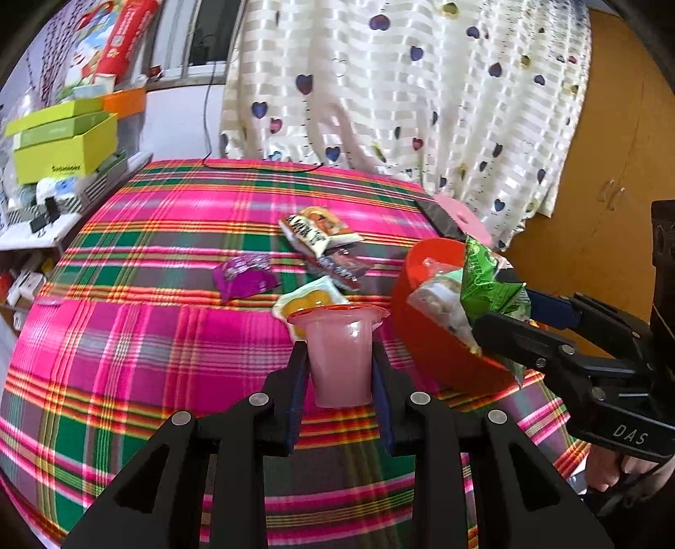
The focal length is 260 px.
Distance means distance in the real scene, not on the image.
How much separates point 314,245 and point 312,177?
13.25 inches

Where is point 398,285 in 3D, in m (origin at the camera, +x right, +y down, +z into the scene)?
(0.069, 0.002, 0.282)

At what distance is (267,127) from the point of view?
1.880ft

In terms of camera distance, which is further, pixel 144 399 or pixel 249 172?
pixel 249 172

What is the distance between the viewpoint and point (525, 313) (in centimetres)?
11.4

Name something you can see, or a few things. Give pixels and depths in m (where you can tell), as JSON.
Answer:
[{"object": "wooden cabinet", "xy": [599, 190]}, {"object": "yellow jelly pack", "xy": [312, 298], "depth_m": 0.253}, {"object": "red bowl", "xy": [426, 338], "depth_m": 0.227}, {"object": "purple packet", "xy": [245, 279], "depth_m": 0.244}, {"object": "green bag", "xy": [485, 283], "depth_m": 0.124}, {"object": "pink jelly cup", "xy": [340, 353], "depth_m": 0.102}]

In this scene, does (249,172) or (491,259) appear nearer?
(491,259)

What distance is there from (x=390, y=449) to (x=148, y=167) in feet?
2.339

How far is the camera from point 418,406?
73mm

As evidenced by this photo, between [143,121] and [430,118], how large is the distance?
0.908 meters

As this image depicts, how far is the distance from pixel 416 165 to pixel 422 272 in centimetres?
66.5

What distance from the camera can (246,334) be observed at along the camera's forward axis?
0.228m

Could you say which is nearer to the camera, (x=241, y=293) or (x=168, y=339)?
(x=168, y=339)

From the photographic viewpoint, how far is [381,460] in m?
0.167

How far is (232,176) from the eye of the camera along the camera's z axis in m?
0.484

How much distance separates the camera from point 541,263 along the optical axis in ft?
2.752

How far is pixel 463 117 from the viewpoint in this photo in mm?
629

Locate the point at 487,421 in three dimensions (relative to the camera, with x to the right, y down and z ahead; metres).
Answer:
(0.047, 0.043, 0.062)
